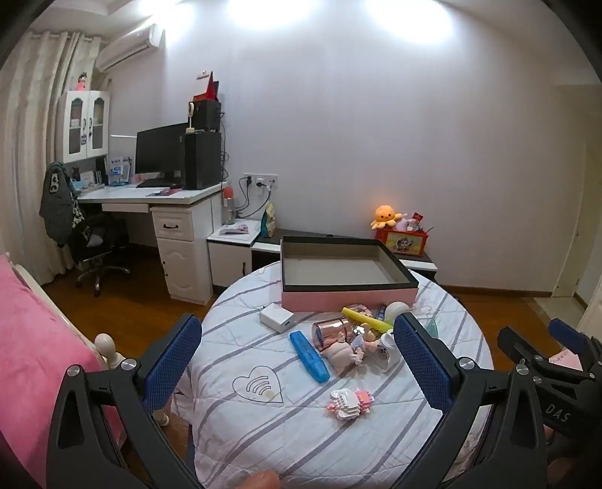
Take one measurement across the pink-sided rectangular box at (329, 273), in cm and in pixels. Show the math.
True size ≈ 30.2 cm
Endpoints: (281, 273), (411, 273)
Size in the image = 411 - 281 = 130 px
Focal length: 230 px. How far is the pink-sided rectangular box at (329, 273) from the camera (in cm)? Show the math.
Depth = focal length · true size / size in the image = 230 · 30.2 / 130 = 53.4 cm
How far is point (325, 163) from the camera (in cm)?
149.9
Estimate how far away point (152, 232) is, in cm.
193.0
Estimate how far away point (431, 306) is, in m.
0.447
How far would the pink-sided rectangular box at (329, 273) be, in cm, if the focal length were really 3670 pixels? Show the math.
Depth = focal length · true size / size in the image = 3670 · 30.2 / 130 = 852.6 cm
